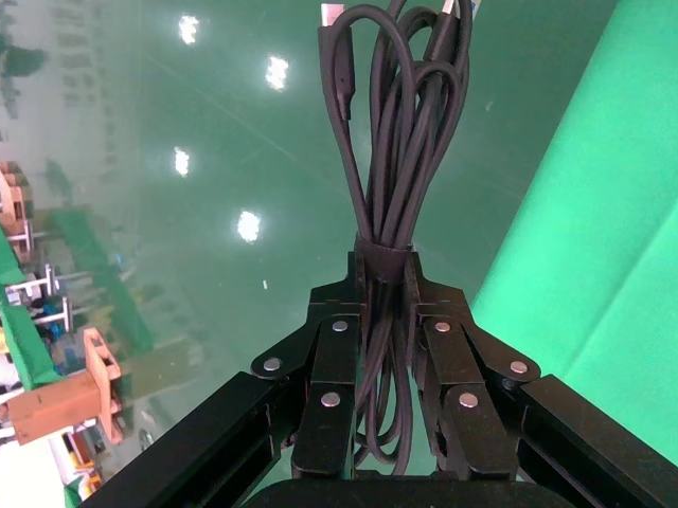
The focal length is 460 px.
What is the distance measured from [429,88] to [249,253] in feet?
2.43

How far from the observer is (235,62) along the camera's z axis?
2.429 ft

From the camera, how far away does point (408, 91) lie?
134mm

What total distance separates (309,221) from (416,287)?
1.853ft

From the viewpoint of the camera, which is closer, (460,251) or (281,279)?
(460,251)

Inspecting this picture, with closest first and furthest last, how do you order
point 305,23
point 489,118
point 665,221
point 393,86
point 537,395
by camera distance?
point 537,395, point 393,86, point 665,221, point 489,118, point 305,23

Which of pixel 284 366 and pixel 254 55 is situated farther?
pixel 254 55

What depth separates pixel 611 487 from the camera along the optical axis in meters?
0.08

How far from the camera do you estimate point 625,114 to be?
0.37m

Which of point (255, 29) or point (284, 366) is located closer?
point (284, 366)

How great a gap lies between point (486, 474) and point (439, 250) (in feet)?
1.55

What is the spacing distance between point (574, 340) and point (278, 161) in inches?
19.12

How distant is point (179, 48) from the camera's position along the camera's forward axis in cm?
86.8

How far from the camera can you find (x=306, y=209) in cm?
69.6

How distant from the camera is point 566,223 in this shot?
42.5cm

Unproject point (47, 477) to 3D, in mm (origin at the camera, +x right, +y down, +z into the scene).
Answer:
(-2506, 1929, 4009)

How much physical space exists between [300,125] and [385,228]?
0.54m

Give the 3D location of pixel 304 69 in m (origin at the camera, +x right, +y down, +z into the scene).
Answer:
(-0.046, -0.250, 0.628)

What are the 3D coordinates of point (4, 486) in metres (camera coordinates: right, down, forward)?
(-2.783, 1.941, 3.904)

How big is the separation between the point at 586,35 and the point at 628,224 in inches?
6.47

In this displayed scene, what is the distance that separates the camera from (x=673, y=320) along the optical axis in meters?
0.38

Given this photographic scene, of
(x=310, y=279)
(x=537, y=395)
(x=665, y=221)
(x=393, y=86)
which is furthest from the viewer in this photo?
(x=310, y=279)

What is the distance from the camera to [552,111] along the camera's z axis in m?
0.41
